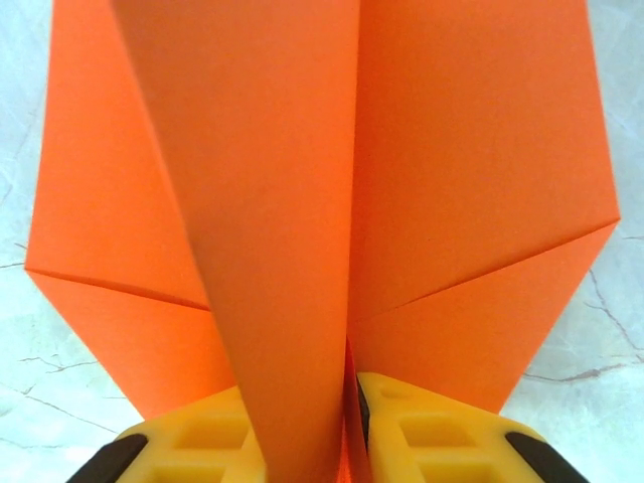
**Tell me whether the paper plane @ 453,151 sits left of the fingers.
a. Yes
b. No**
b

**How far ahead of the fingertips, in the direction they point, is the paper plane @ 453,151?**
0.7 centimetres

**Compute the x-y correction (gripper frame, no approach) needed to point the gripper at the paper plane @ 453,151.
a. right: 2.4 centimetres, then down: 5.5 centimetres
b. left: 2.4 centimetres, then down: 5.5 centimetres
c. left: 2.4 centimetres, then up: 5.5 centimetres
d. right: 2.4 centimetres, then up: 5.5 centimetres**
d

